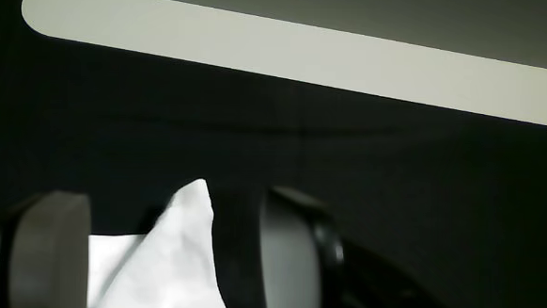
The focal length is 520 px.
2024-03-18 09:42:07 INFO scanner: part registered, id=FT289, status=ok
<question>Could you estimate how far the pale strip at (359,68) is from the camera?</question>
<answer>Roughly 432 millimetres from the viewpoint.</answer>
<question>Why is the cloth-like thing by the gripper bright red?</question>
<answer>It isn't red; it's white.</answer>
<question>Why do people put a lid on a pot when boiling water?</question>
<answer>A lid traps heat, so the water boils faster.</answer>
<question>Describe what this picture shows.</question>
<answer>A gripper's two blurry fingers are near a white, pointed, cloth-like item against a black surface, with a pale band running across the top.</answer>
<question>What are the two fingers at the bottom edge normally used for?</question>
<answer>They are used to grasp and hold objects.</answer>
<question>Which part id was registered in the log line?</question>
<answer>FT289</answer>
